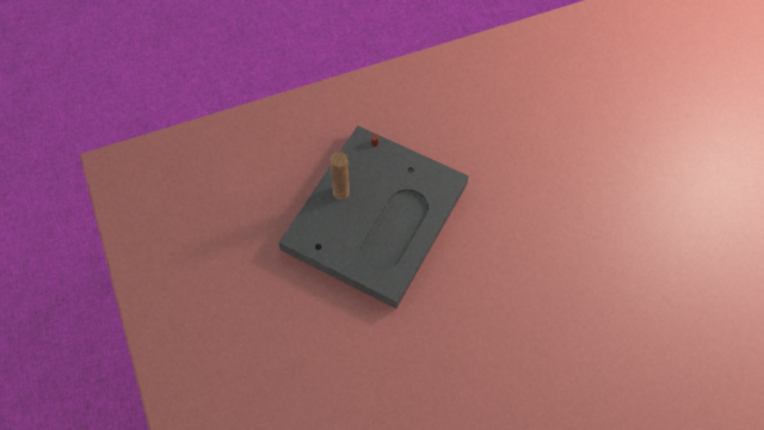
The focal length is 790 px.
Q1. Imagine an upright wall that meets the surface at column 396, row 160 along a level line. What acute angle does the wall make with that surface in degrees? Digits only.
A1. 90

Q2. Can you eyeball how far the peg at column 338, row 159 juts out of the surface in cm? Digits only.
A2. 6.3

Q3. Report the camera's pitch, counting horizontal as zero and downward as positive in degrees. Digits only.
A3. 61

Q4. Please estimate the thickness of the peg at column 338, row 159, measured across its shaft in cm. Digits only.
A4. 1.6

